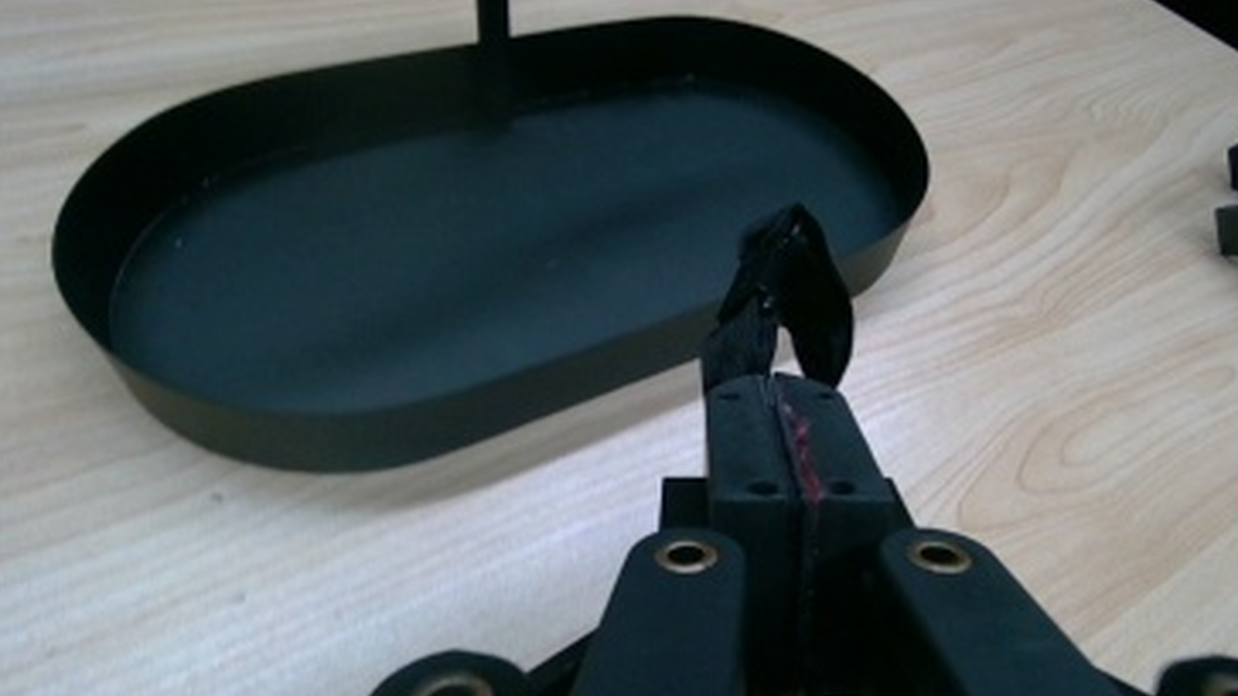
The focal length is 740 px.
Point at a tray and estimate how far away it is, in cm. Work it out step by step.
Position in the image: (485, 243)
Opposite edges: (110, 356), (859, 71)
Span in the image = √((859 - 110)² + (356 - 71)²) = 801 px
Actual span ≈ 29.7 cm
Distance from the camera = focal length × actual span / span in the image = 740 × 29.7 / 801 = 27.4 cm
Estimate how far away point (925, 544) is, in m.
0.075
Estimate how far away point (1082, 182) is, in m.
0.357
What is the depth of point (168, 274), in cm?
23.4
